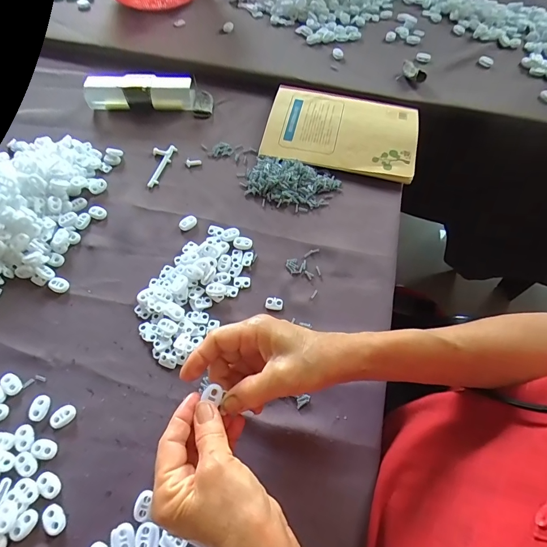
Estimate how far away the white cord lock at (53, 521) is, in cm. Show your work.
Edges: (53, 503), (53, 536)
True span ~ 2.7 cm
Apparent span = 536 - 503 = 33 px
Focal length ~ 360 px
Distance from the camera = focal length * true span / apparent span = 360 * 2.7 / 33 = 29.5 cm
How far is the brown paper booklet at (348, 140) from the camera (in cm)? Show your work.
Edges: (267, 118), (416, 149)
True span ~ 21.3 cm
Apparent span = sqrt((416 - 267)**2 + (149 - 118)**2) = 152 px
Distance from the camera = focal length * true span / apparent span = 360 * 21.3 / 152 = 50.4 cm
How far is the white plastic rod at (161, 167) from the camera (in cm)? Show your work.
Edges: (173, 145), (148, 188)
True span ~ 6.7 cm
Apparent span = sqrt((173 - 148)**2 + (188 - 145)**2) = 50 px
Distance from the camera = focal length * true span / apparent span = 360 * 6.7 / 50 = 48.2 cm
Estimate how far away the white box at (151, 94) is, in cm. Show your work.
Edges: (83, 90), (213, 98)
True span ~ 19.1 cm
Apparent span = sqrt((213 - 83)**2 + (98 - 90)**2) = 130 px
Distance from the camera = focal length * true span / apparent span = 360 * 19.1 / 130 = 52.9 cm
